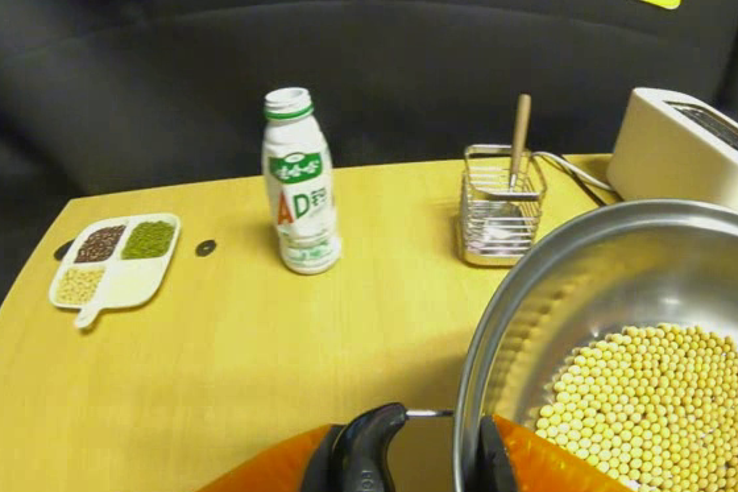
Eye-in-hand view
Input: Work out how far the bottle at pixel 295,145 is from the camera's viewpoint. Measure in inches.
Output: The depth is 13.5 in.
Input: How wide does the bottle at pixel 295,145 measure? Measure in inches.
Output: Probably around 2.4 in.
